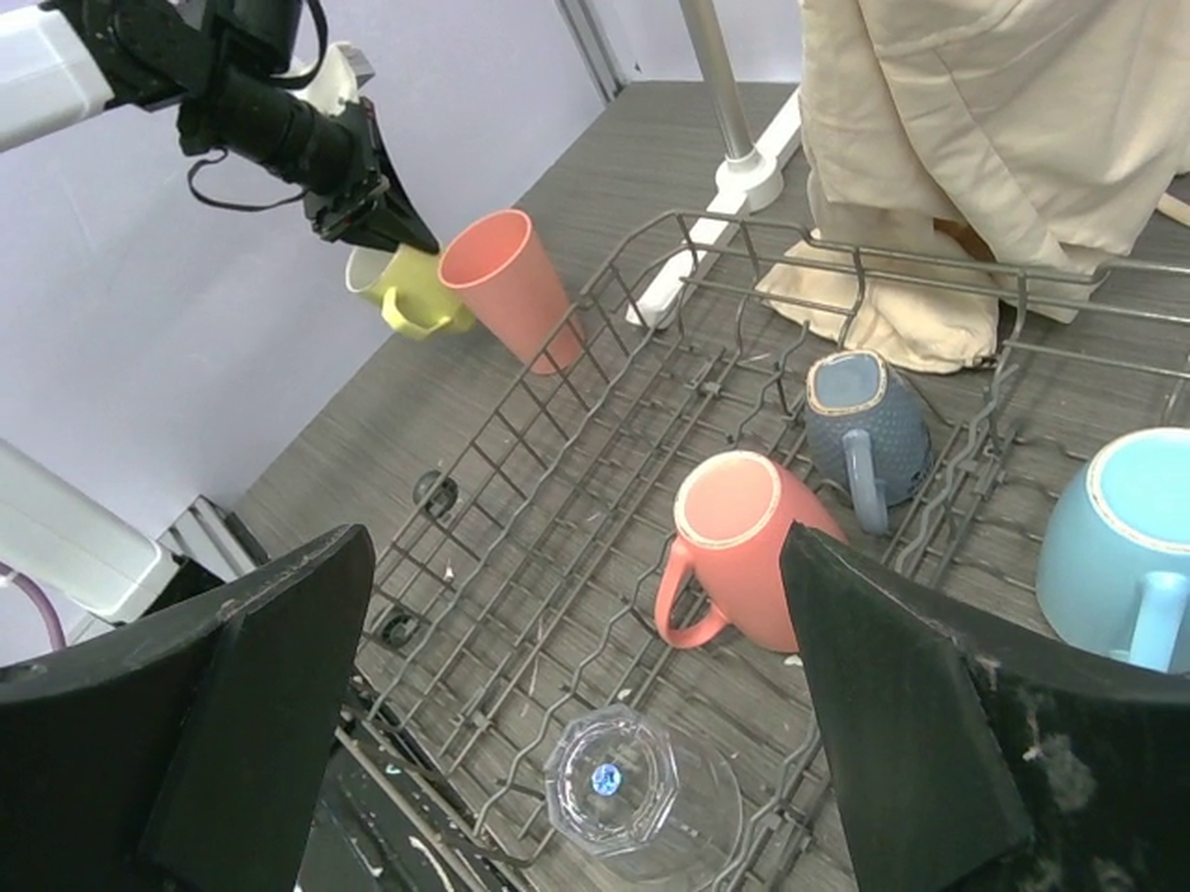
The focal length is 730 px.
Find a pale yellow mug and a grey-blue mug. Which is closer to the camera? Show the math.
Pale yellow mug: at (419, 307), depth: about 64.2 cm
Grey-blue mug: at (865, 422), depth: about 38.6 cm
Compare the depths: 38.6 < 64.2
Closer: grey-blue mug
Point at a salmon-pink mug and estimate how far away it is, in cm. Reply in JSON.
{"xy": [737, 506], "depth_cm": 35.8}
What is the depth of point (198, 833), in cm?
8.6
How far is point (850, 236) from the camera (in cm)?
46.4
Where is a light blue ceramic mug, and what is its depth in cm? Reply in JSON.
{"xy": [1112, 567], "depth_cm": 28.8}
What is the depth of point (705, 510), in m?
0.366
